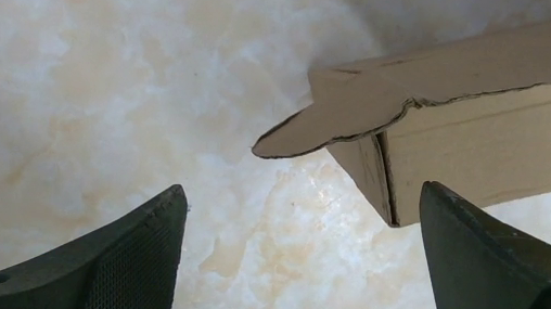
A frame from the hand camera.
- fingertip approach distance the cardboard near (539, 108): 4 centimeters.
- left or right from the fingertips to the cardboard near (539, 108): Right.
